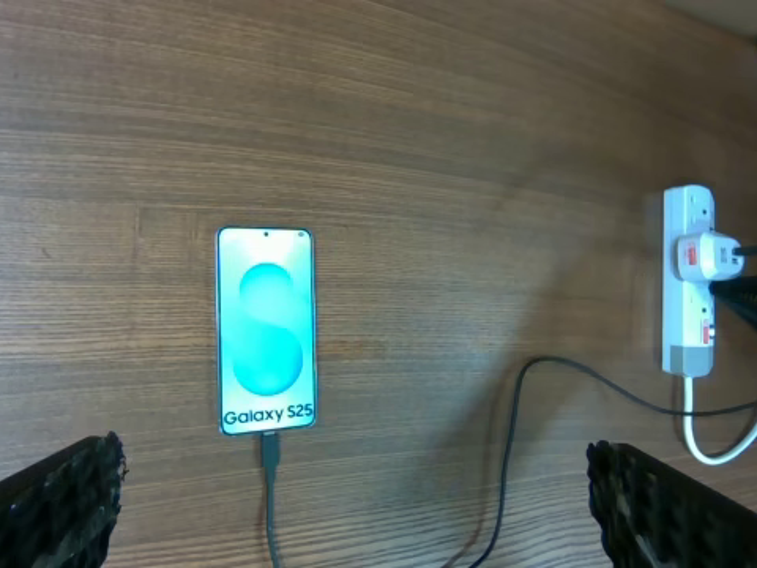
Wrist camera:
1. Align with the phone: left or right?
Left
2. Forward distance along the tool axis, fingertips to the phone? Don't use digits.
Ten inches
